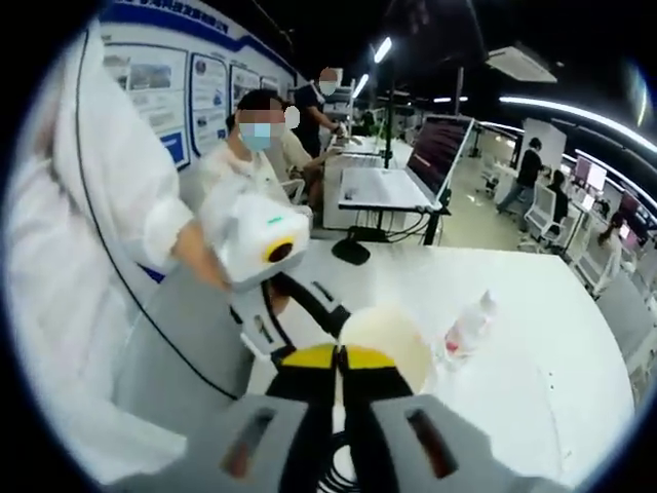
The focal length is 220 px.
Need depth of the laptop at pixel (395, 176) from the camera. Use millimeters. A rough figure will do. Digits only. 699
quick q: point (189, 373) farther from cam than point (300, 316)? No.
For the log: distance between point (353, 204) and the laptop at pixel (395, 176)? Use millimeters. A rough figure will do. Digits only. 296
How far is point (353, 204) from where the picture was taken? Use millimeters. A rough figure will do. Digits only. 503
Quick one: depth of point (244, 357)? Use millimeters. A rough figure will do. Digits only. 313
Determine whether point (330, 305) is located at a distance greater than 100 millimeters from the camera. Yes.
